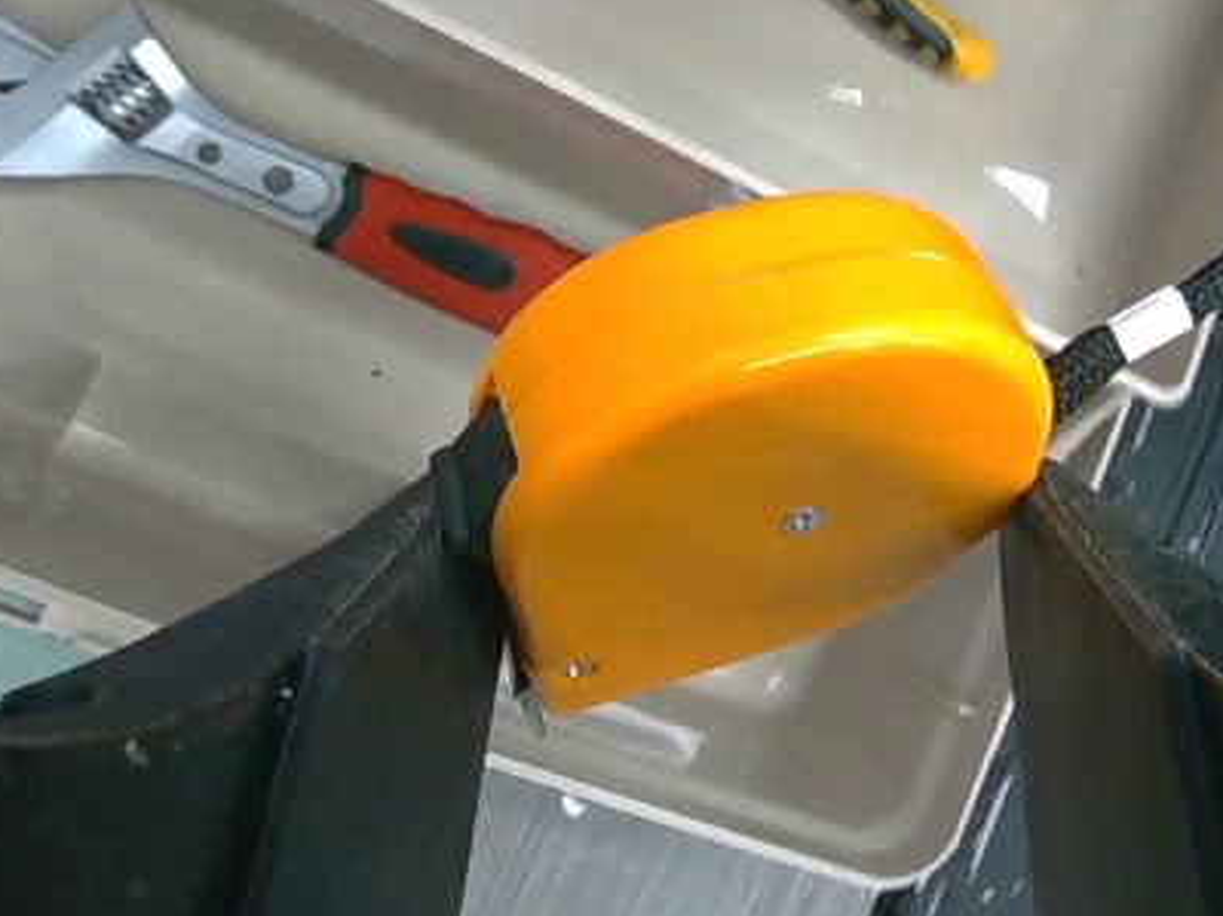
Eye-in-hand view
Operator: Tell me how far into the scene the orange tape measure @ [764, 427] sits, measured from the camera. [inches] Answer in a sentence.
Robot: The distance from the camera to the orange tape measure @ [764, 427] is 4.1 in.
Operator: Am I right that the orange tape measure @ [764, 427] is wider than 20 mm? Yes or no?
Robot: yes
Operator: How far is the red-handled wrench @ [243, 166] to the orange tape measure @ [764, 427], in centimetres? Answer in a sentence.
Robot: The segment joining the red-handled wrench @ [243, 166] and the orange tape measure @ [764, 427] has a length of 30.3 cm.
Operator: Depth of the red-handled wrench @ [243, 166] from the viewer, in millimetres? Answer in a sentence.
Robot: The estimated depth of the red-handled wrench @ [243, 166] from the camera is 357 mm.
